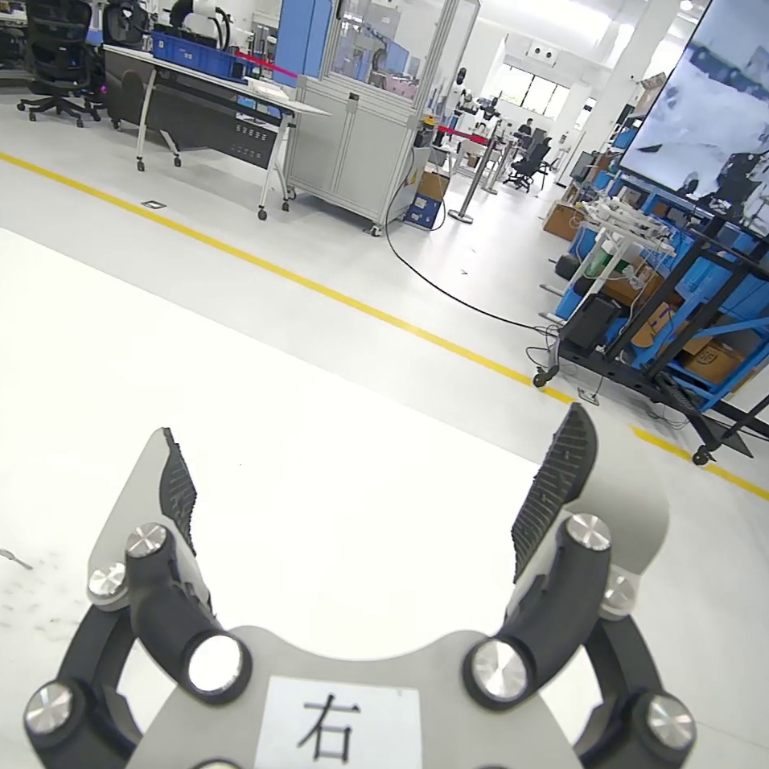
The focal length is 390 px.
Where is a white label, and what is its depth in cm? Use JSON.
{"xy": [322, 729], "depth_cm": 5.0}
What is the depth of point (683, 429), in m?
2.26
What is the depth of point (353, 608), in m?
0.33
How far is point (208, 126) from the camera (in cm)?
283.3
